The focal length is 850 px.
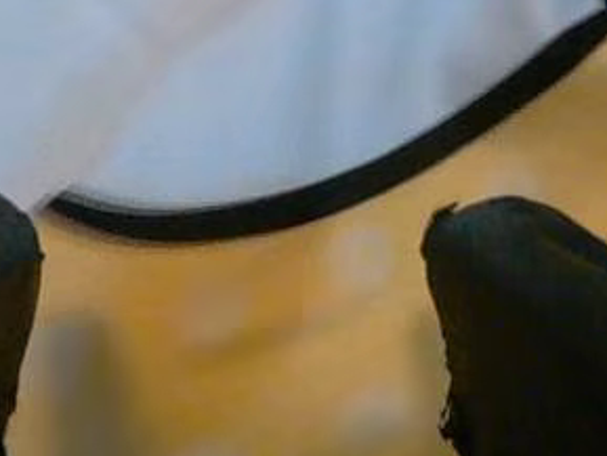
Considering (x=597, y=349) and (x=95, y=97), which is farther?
(x=95, y=97)

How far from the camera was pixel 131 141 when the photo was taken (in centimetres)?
17.1

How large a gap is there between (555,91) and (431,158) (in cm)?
2.8

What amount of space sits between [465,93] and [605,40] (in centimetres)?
2.9

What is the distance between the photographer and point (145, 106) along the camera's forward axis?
0.568 feet

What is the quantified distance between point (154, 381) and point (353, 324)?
0.04 metres

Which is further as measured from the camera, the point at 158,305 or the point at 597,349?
the point at 158,305

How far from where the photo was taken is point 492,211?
0.10m

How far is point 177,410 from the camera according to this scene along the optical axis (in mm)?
155

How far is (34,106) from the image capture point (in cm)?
17.1

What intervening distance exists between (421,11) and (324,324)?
0.227 feet

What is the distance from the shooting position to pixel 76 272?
161 mm

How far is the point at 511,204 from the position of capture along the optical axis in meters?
0.10

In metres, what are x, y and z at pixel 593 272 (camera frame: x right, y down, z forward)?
(0.027, 0.004, 0.086)

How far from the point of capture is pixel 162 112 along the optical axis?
0.17 metres

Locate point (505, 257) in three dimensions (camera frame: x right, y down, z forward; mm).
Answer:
(20, 3, 90)

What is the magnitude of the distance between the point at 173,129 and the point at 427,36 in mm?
56

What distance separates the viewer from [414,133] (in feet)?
0.57

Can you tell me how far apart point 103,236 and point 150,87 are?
33mm

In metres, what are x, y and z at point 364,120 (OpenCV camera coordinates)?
(0.012, -0.021, 0.175)
